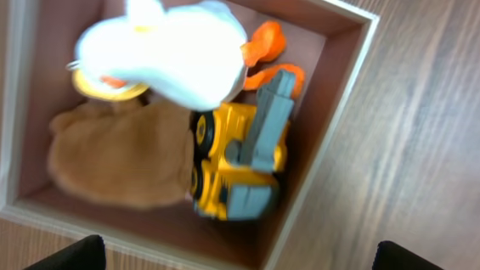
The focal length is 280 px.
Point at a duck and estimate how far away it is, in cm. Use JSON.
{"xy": [177, 50], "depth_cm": 17.5}
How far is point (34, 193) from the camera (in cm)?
20.2
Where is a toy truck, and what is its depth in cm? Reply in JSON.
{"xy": [240, 131], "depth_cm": 19.8}
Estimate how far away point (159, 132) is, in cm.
19.6
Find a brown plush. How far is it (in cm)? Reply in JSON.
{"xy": [121, 152], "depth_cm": 18.6}
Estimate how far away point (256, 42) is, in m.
0.19
